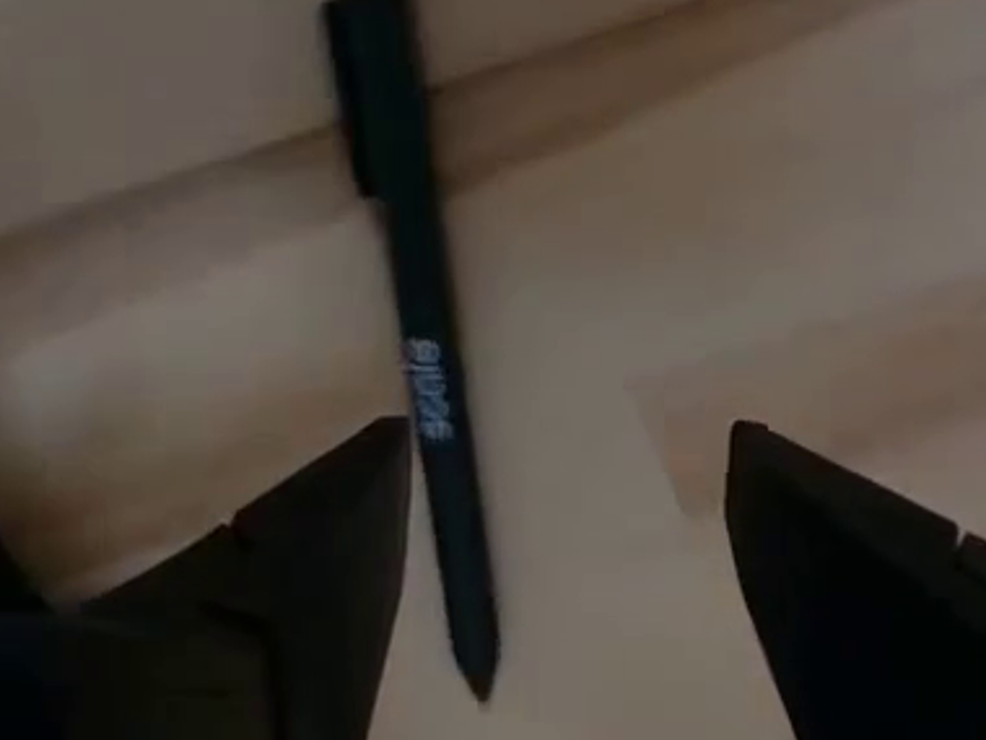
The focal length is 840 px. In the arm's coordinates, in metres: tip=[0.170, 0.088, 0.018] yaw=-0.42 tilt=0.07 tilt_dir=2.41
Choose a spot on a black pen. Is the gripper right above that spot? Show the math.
Black pen: at (413, 344)
Spot straight below the gripper: (577, 364)
Offset right in the picture ≈ -0.028 m
Offset up in the picture ≈ 0.005 m
Picture right, in the arm's axes = (cos(yaw), sin(yaw)) = (cos(-0.42), sin(-0.42)) = (0.913, -0.408)
Picture up, in the arm's axes = (-sin(yaw), cos(yaw)) = (0.408, 0.913)
Move = offset right × picture right + offset up × picture up = -0.028 × (0.913, -0.408) + 0.005 × (0.408, 0.913) = (-0.024, 0.016) m
New position = tip + move = (0.170, 0.088) + (-0.024, 0.016) = (0.146, 0.104) m
Length of the move = √((-0.024)² + 0.016²) = 0.029 m
Lined up (within 0.02 m)? 0.029 ≥ 0.02, so no
